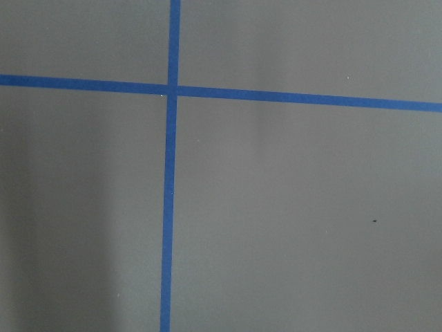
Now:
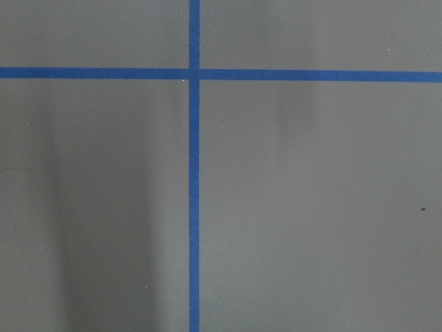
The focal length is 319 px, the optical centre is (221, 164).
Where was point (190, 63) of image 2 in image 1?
[168, 80]
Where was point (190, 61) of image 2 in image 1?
[168, 78]
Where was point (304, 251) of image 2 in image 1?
[270, 258]
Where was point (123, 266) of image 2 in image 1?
[95, 274]
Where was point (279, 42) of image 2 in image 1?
[252, 65]
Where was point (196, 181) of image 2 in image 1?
[171, 192]
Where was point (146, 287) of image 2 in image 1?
[117, 295]
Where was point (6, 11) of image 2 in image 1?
out of view
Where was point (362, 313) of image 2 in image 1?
[321, 316]
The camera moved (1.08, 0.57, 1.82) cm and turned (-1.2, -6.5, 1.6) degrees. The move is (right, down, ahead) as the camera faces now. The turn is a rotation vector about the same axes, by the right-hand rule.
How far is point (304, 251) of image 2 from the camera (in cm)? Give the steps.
Match in image 1: (270, 258)
Lens distortion: small
Without the rotation = (270, 258) rotated by (1.2, 6.5, -1.6) degrees = (310, 251)
Parallax in x = 310 - 304 = 6 px, too small to triangulate
Depth ≈ 31.9 cm
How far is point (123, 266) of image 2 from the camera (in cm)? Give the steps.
Match in image 1: (95, 274)
Lens distortion: small
Without the rotation = (95, 274) rotated by (1.2, 6.5, -1.6) degrees = (139, 266)
Parallax in x = 139 - 123 = 16 px
Pixels from centre = 139 - 221 = -82 px
Depth = (focal length · move right - pixels from centre · move ahead) / parallax = (319 · 1.08 - (-82) · 1.82) / 16 = (344.52 - (-149.24)) / 16 = 493.76 / 16 = 30.9 cm
